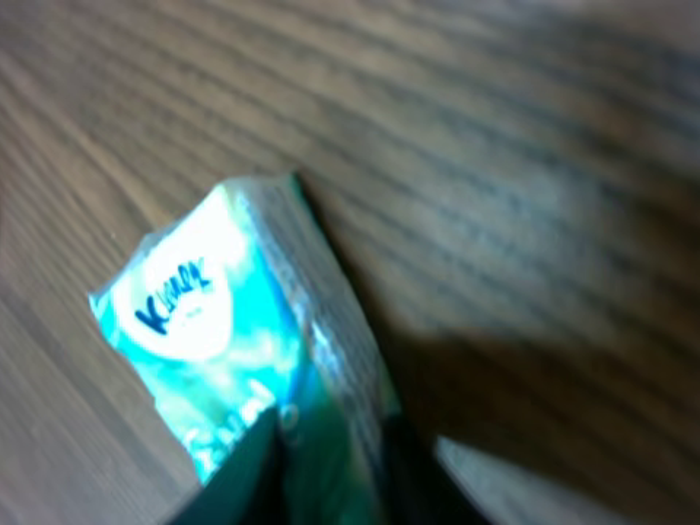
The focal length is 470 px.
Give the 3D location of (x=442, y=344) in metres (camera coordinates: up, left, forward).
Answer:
(-0.017, -0.019, 0.096)

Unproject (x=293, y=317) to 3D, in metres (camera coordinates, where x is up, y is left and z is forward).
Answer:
(-0.010, 0.010, 0.083)

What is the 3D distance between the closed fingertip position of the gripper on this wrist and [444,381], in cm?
2.4

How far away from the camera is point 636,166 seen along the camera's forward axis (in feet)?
0.250

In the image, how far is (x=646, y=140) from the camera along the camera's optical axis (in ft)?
0.246

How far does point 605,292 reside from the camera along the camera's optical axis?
81 mm

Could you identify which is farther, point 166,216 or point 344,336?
point 166,216

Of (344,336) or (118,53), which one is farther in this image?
(118,53)

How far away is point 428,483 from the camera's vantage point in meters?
0.064

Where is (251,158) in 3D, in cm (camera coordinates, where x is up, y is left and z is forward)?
(2.4, 2.3, 11.0)

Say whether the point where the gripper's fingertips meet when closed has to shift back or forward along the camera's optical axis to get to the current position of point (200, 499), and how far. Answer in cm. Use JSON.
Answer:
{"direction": "back", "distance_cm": 3.5}

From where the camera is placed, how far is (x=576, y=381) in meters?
0.086

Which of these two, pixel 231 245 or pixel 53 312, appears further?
pixel 53 312

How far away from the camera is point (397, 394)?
0.103 meters

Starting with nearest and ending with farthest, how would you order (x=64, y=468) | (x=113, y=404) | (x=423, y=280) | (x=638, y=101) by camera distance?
(x=638, y=101)
(x=423, y=280)
(x=113, y=404)
(x=64, y=468)

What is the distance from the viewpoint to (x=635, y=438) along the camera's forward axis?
0.273 ft

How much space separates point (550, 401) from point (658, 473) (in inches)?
0.79

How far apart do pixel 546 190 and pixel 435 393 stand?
4.6 centimetres

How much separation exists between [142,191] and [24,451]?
132 millimetres

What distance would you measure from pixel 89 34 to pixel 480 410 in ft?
0.456

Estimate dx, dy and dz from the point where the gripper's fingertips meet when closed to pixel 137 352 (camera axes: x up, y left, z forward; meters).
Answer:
(0.015, 0.044, 0.007)

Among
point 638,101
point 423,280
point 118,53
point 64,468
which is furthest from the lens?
point 64,468

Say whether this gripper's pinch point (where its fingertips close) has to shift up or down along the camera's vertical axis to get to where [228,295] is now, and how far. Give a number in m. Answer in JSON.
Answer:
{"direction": "up", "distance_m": 0.028}

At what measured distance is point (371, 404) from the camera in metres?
0.084

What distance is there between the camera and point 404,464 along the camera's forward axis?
70 millimetres

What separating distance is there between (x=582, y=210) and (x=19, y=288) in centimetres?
18.0

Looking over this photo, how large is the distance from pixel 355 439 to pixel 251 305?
2.9 cm
